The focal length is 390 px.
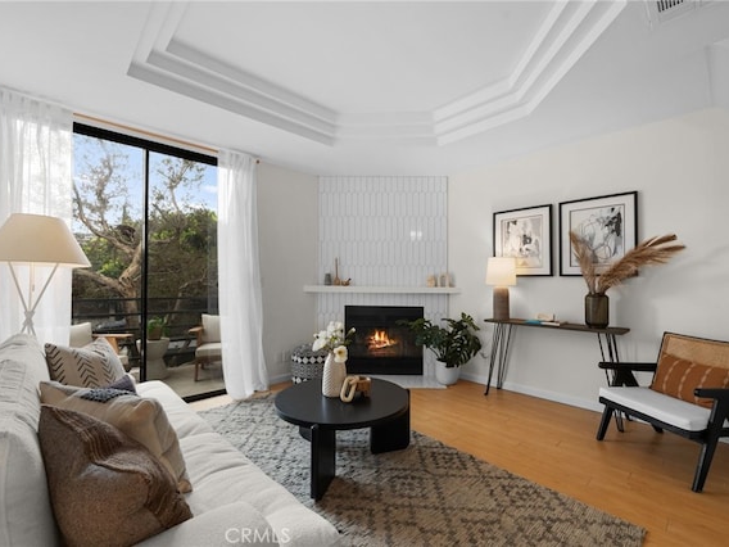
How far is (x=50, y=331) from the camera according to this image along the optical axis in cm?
294

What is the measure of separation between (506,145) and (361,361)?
301 centimetres

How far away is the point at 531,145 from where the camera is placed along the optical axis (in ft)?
12.5

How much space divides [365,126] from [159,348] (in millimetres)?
2969

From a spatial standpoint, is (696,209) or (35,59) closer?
(35,59)

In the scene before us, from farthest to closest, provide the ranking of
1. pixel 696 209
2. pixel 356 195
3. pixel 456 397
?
pixel 356 195 → pixel 456 397 → pixel 696 209

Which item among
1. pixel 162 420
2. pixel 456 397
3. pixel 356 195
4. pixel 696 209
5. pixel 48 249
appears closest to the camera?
pixel 162 420

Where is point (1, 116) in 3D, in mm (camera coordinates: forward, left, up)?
(2759, 2509, 1090)

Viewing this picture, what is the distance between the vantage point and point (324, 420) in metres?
2.22

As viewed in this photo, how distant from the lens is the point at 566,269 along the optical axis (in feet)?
12.3

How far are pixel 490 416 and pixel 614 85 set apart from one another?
2.75 metres

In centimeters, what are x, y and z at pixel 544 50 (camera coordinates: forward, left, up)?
(256, -121, 149)

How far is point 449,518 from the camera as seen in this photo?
1.98 meters

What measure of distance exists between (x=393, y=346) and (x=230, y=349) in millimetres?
1997

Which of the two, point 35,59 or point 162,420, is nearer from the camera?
point 162,420

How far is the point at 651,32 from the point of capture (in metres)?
2.02

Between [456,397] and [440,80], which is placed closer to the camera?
[440,80]

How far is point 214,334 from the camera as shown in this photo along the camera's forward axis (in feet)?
13.6

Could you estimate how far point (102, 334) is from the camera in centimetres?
361

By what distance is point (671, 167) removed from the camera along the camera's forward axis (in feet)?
10.1

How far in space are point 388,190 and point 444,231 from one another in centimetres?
89

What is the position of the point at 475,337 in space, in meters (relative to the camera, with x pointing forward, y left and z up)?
(4.42, -1.28, -0.73)

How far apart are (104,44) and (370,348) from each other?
12.7 ft
